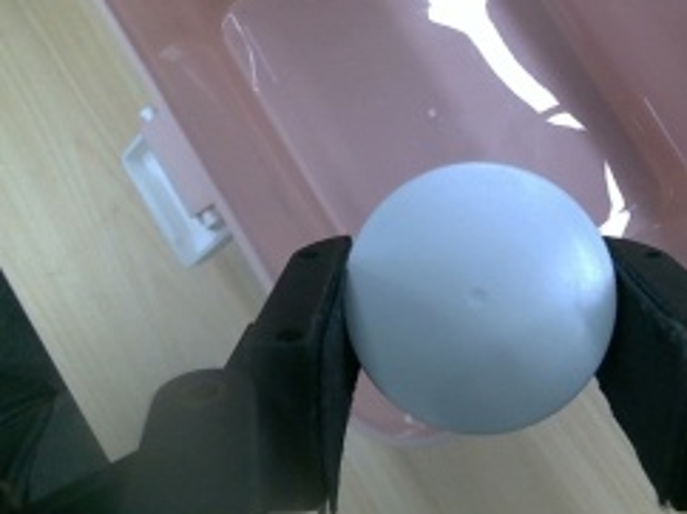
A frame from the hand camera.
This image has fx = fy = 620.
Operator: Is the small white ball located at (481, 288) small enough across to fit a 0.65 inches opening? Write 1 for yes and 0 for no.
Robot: 0
